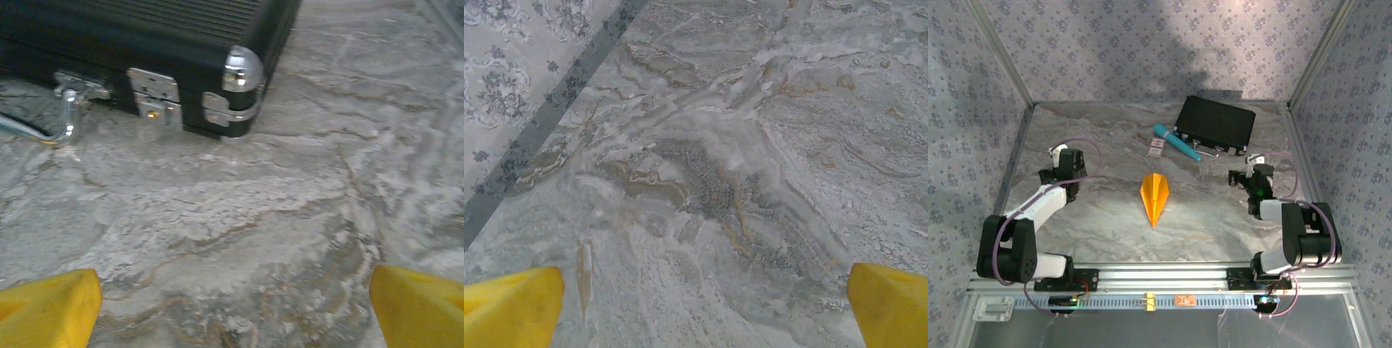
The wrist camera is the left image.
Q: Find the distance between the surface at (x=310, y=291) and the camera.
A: Depth: 5.5 in.
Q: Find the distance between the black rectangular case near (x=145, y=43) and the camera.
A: Depth: 5.4 in.
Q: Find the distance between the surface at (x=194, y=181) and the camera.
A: Depth: 6.7 in.
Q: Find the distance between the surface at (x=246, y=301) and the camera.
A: Depth: 5.4 in.
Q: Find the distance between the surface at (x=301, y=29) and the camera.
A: Depth: 10.3 in.
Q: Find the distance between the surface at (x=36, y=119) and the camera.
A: Depth: 7.4 in.
